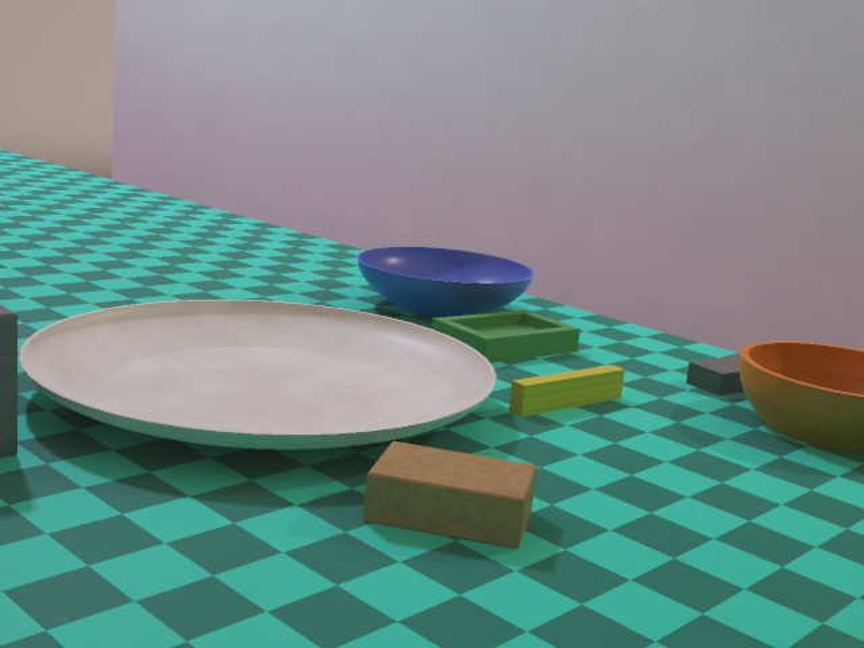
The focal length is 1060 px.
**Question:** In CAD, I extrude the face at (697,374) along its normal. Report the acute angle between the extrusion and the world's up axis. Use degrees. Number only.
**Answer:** 89

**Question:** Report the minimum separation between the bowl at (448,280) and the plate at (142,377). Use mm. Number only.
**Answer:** 74

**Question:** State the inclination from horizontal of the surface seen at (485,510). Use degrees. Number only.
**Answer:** 90

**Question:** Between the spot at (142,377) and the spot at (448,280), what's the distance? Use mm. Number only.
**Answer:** 336

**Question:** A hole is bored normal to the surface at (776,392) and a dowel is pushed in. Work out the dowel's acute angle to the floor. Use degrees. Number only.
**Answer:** 11

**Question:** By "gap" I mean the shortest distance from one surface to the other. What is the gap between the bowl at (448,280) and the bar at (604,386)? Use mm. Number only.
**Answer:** 140

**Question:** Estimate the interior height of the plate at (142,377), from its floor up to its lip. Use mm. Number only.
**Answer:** 20

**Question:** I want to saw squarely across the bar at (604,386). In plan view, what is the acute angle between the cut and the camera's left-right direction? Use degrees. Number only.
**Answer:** 50

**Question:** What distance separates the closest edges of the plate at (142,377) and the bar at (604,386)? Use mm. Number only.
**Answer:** 12

